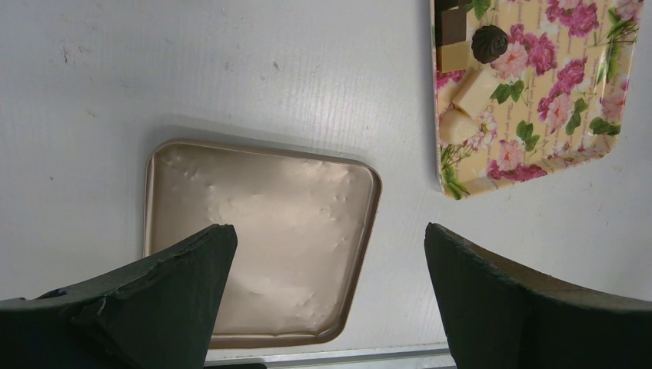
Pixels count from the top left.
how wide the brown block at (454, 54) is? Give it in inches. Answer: 0.8 inches.
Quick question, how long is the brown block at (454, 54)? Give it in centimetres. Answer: 2.9 centimetres.
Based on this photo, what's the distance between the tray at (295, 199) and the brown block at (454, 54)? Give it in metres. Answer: 0.171 metres.
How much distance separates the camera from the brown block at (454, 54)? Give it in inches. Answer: 10.2 inches.
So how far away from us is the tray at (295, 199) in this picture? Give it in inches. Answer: 11.1 inches.
